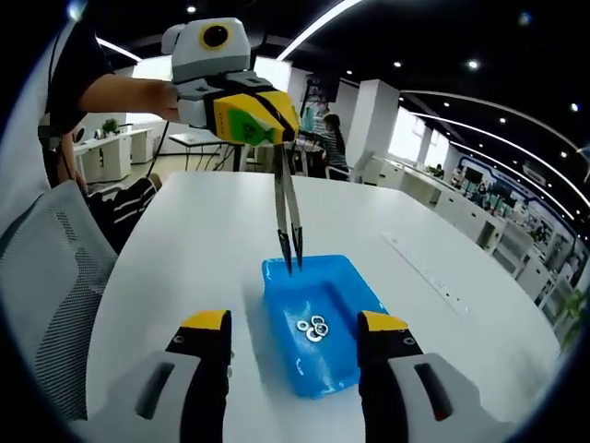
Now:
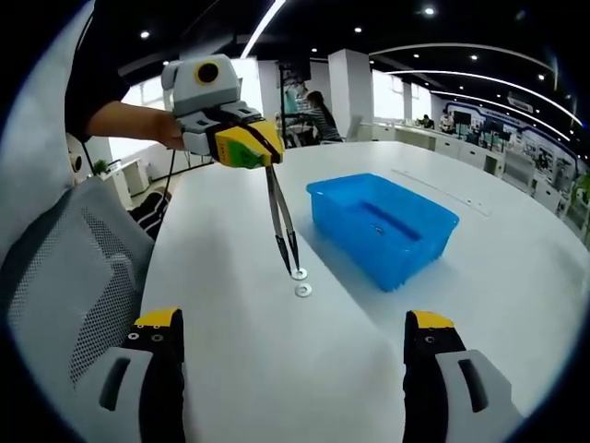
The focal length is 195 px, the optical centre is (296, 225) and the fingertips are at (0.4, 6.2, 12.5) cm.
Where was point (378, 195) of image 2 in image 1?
[344, 282]
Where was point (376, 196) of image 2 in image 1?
[342, 281]
